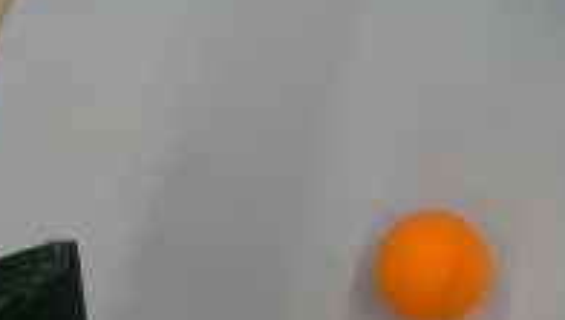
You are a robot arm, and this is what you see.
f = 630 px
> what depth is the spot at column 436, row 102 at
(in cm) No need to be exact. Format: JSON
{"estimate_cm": 26}
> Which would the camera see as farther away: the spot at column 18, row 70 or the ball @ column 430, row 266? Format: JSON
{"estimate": "spot at column 18, row 70"}
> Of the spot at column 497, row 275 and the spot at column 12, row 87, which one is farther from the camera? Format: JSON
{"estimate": "spot at column 12, row 87"}
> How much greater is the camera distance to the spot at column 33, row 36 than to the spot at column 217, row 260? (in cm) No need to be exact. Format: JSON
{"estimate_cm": 8}
